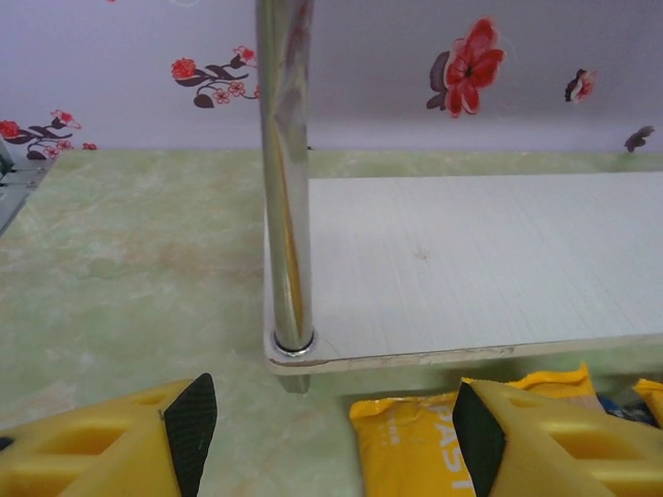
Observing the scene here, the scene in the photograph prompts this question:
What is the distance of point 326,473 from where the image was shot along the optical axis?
0.275 m

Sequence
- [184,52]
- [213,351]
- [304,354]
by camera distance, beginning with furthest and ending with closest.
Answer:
[184,52] → [213,351] → [304,354]

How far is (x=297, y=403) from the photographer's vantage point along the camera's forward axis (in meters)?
0.308

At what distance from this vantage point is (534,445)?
0.202ft

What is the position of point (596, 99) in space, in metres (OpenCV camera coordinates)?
(0.354, -0.198, 0.539)

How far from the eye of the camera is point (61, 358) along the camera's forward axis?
322 millimetres

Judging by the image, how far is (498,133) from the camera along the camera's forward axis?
0.563 m

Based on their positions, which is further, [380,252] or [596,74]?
[596,74]

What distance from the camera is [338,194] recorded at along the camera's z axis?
1.268ft

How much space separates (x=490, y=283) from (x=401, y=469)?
15.2cm

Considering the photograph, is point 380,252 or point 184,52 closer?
point 380,252

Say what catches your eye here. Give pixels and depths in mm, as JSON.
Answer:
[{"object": "shiny leg", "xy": [285, 176], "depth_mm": 165}, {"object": "yellow pack", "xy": [409, 450], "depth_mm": 264}]

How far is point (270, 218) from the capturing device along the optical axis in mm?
184

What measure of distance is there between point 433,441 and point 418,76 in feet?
1.360

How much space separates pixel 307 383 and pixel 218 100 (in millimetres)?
364

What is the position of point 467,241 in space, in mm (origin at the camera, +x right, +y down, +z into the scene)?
(117, -6, 350)

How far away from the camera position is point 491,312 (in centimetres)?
29.9

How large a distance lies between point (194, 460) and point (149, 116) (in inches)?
20.33
